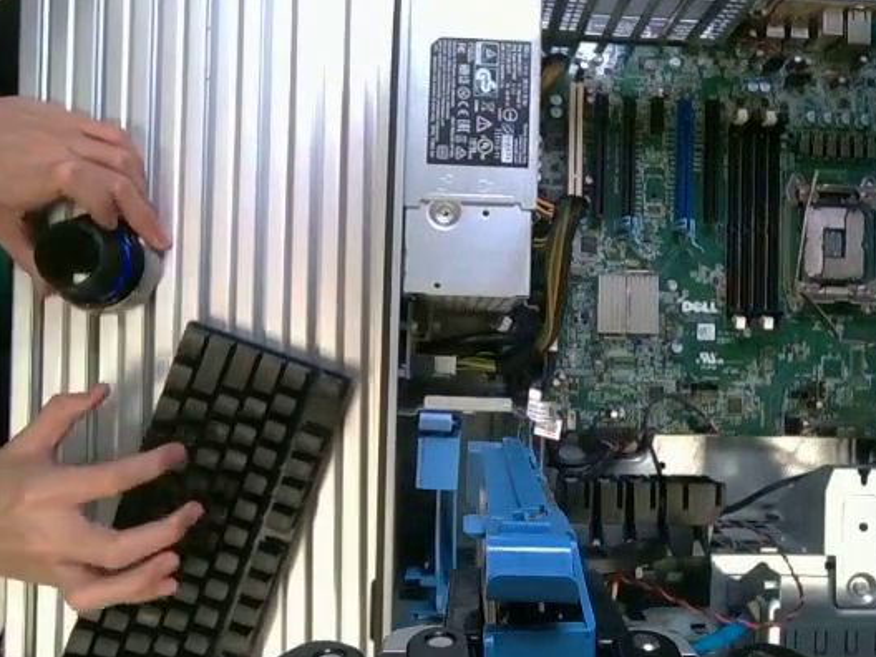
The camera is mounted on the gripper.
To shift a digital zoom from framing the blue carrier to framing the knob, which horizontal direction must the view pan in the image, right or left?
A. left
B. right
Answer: A.
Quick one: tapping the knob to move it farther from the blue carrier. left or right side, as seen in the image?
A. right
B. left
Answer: A.
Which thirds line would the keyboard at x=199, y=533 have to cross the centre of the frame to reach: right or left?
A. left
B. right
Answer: B.
